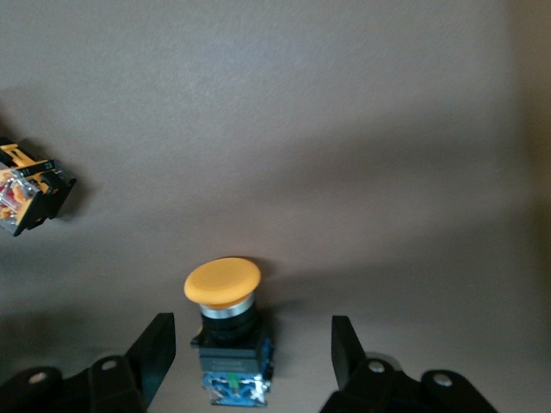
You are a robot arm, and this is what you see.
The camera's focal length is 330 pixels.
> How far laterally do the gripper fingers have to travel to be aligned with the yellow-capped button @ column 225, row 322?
left by 0.014 m
